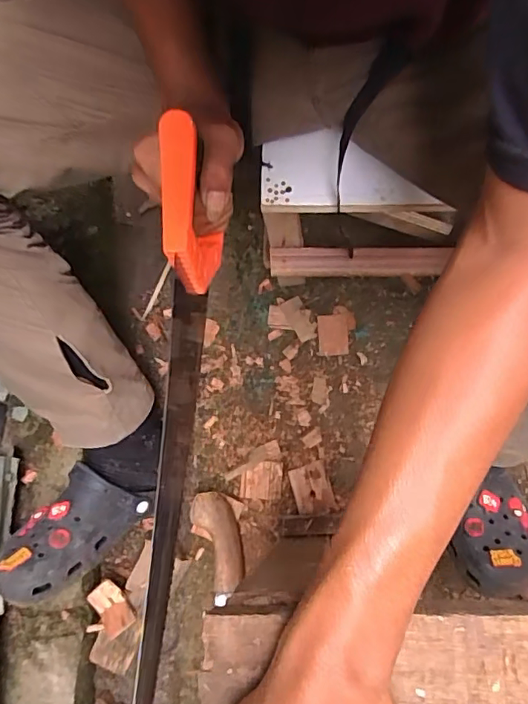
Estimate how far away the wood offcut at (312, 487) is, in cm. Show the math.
Opposite edges: (306, 464), (320, 513)
Real span ≈ 7.2 cm
Apparent span = sqrt((320 - 306)^2 + (513 - 464)^2) = 51 px
Focal length ≈ 510 px
Distance = focal length * real span / apparent span = 510 * 7.2 / 51 = 72.0 cm
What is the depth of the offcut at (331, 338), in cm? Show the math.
Opposite edges: (333, 314), (333, 356)
Real span ≈ 6.3 cm
Apparent span = 356 - 314 = 42 px
Distance = focal length * real span / apparent span = 510 * 6.3 / 42 = 76.5 cm
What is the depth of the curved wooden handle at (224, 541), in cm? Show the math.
Opposite edges: (200, 492), (234, 590)
Real span ≈ 14.0 cm
Apparent span = sqrt((234 - 200)^2 + (590 - 492)^2) = 104 px
Distance = focal length * real span / apparent span = 510 * 14.0 / 104 = 68.7 cm
